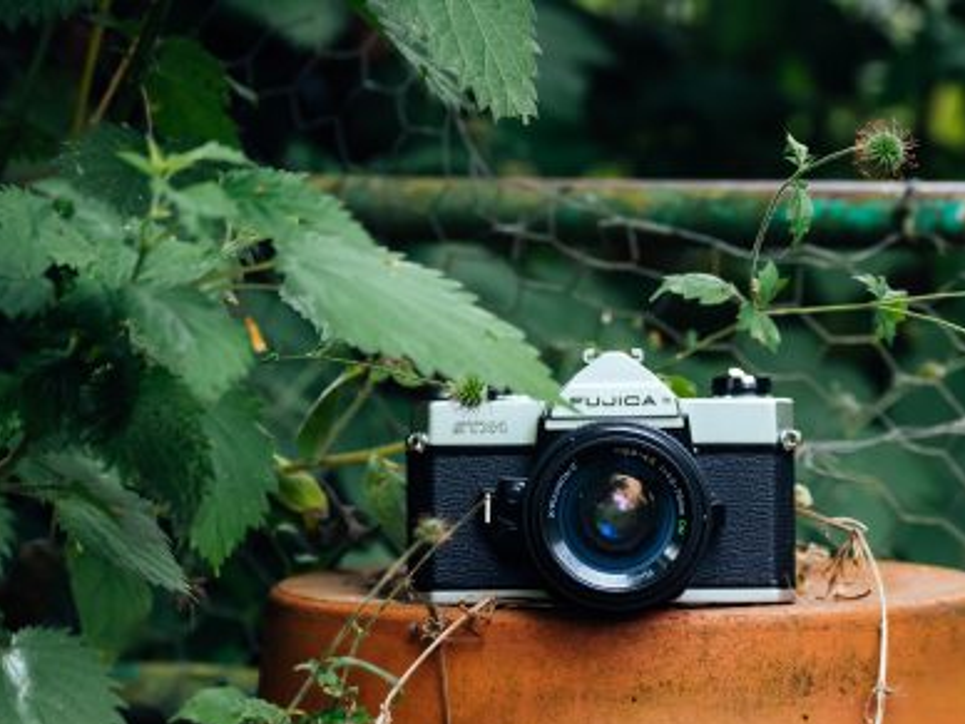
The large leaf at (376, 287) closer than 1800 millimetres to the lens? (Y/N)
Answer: Y.
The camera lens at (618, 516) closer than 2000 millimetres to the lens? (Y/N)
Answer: Y.
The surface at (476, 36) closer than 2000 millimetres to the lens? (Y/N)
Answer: Y.
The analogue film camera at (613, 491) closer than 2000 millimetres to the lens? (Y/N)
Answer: Y.
